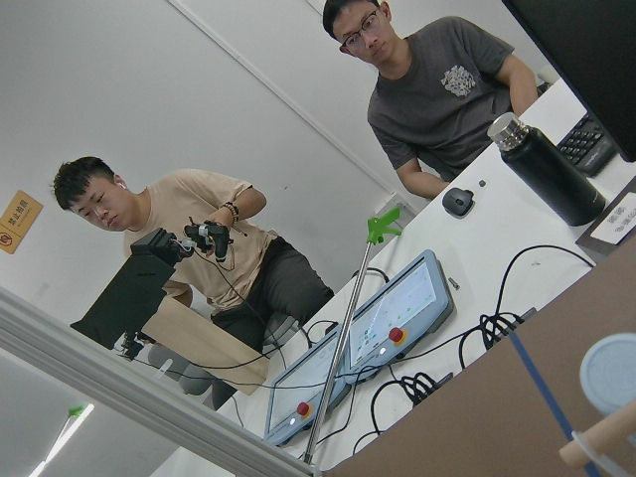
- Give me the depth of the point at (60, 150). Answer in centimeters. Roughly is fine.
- It's 242 centimeters away.
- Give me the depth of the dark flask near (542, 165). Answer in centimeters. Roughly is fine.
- It's 71 centimeters away.
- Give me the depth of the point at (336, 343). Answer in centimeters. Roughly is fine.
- It's 107 centimeters away.
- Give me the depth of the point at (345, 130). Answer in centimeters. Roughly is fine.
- It's 240 centimeters away.
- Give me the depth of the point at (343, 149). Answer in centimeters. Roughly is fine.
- It's 243 centimeters away.
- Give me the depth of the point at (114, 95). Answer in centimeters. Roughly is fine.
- It's 231 centimeters away.
